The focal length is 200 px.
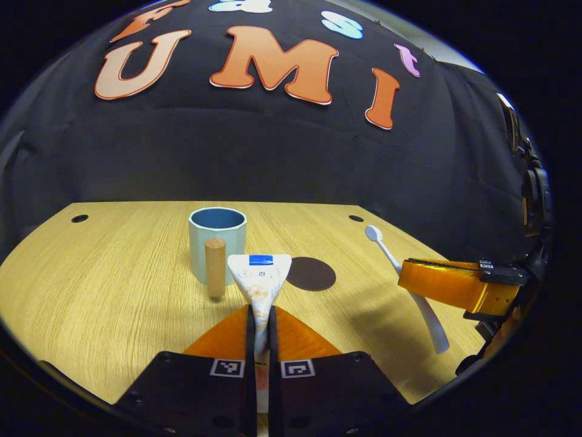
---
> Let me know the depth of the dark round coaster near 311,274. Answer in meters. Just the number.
0.346
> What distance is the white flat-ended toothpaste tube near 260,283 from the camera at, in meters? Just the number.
0.132
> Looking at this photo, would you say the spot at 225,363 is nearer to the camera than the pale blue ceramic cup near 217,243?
Yes.
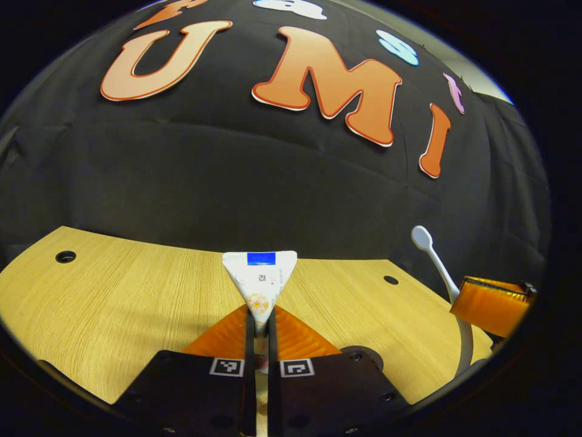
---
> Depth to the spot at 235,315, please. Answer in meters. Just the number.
0.107
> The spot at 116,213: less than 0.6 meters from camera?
Yes.
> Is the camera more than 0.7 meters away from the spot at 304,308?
No.
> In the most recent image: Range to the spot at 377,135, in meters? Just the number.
0.438
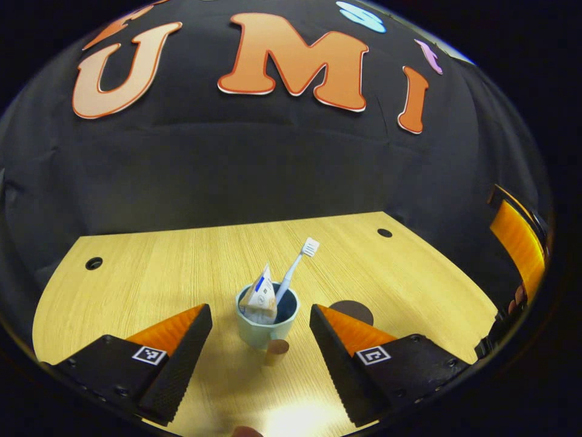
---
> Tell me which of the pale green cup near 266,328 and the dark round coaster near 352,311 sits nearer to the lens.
pale green cup
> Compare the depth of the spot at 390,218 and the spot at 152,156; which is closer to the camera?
spot at 152,156
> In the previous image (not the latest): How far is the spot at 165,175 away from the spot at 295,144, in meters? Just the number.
0.293
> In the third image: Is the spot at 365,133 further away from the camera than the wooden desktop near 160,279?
Yes.
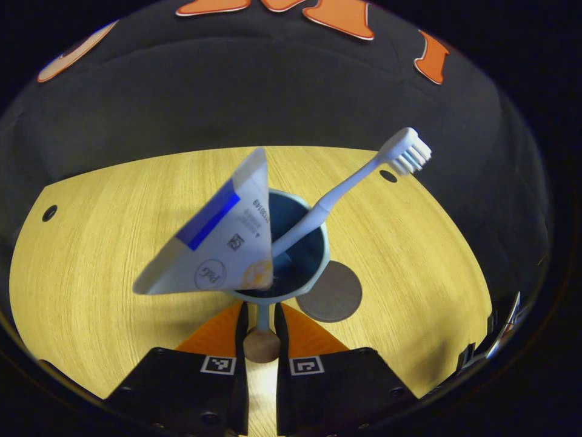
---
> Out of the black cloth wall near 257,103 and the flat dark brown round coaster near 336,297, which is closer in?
flat dark brown round coaster
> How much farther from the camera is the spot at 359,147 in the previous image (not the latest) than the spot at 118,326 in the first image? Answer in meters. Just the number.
0.343
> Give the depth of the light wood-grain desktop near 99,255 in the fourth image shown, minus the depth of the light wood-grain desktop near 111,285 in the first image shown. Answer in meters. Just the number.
-0.032
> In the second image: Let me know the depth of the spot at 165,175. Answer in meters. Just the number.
0.341
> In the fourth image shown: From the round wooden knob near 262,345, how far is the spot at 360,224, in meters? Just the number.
0.244
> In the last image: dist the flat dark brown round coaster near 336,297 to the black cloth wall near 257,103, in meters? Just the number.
0.363
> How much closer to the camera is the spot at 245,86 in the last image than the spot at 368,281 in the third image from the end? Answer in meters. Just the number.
0.257
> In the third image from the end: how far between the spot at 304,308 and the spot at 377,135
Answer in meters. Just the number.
0.501
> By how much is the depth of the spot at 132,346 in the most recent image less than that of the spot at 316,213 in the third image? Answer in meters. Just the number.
0.457
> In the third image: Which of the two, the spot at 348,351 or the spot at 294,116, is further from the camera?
spot at 294,116
